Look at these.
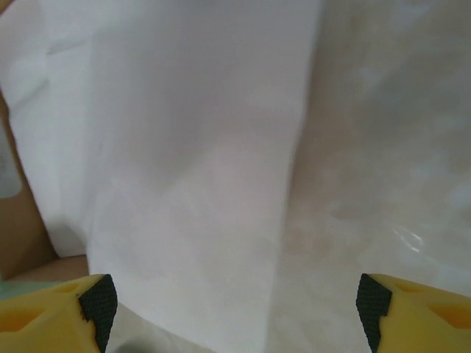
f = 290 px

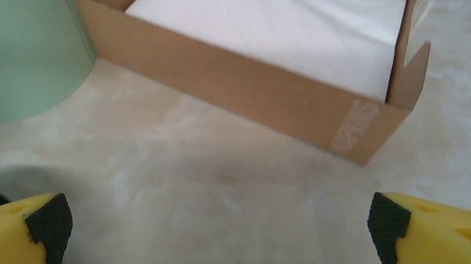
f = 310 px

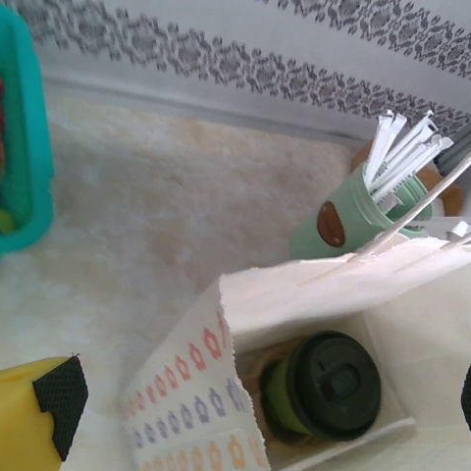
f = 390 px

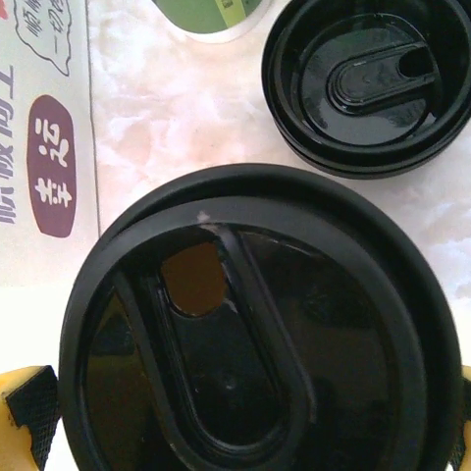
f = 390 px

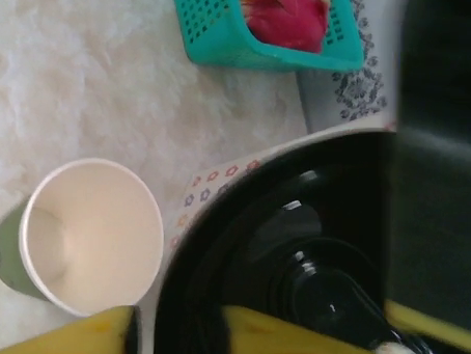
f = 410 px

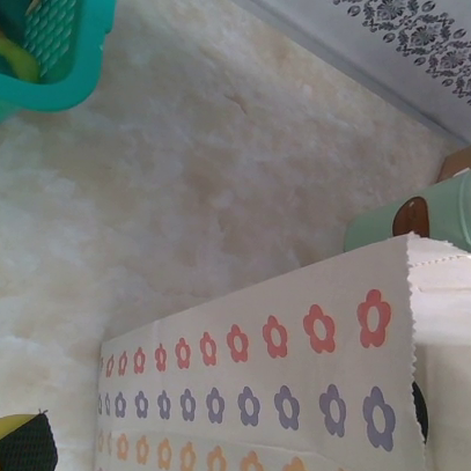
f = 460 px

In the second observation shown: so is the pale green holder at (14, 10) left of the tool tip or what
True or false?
True

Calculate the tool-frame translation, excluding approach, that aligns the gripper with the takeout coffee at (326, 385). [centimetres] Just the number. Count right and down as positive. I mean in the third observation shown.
+4.2, +16.6

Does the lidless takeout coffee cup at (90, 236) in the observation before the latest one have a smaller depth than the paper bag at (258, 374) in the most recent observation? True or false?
False

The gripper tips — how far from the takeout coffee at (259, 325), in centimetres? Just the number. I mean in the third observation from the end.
2.0

